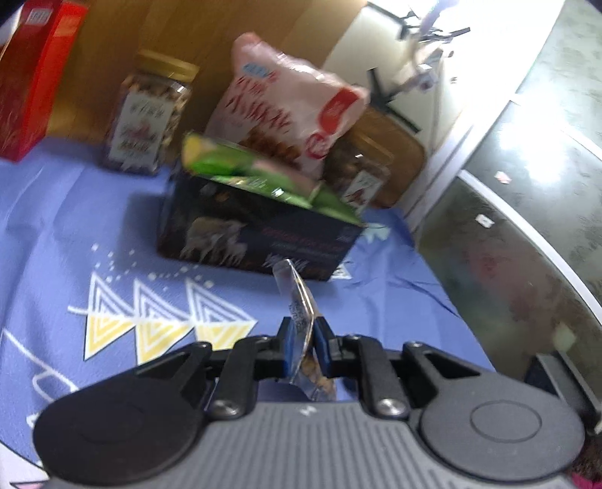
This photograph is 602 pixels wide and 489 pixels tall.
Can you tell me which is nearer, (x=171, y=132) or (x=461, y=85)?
(x=171, y=132)

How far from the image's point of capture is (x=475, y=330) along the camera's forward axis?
0.555m

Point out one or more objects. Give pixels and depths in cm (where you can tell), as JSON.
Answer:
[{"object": "open dark box", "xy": [260, 233], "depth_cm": 25.0}, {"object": "nut packet", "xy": [301, 316]}, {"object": "blue tablecloth", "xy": [113, 226], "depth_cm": 20.9}]

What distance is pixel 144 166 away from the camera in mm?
301

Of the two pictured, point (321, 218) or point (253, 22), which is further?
point (253, 22)

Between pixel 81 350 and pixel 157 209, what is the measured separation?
18.6cm

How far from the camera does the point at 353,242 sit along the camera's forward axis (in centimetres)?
30.9

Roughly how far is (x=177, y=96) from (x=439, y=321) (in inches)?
19.82

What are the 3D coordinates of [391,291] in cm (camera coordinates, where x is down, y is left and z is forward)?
(4.9, -12.3, 40.0)

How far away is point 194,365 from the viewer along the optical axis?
79 mm

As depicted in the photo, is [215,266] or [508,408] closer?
[508,408]

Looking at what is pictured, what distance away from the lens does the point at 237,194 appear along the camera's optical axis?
21.5 cm

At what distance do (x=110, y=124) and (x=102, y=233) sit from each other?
16.2 cm

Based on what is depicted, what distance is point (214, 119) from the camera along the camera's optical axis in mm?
354

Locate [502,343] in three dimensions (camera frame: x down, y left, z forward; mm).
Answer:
(192, -437, 498)

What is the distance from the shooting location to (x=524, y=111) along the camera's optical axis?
0.468 m

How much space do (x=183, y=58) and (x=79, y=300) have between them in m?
0.354

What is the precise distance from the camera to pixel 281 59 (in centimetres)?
32.6
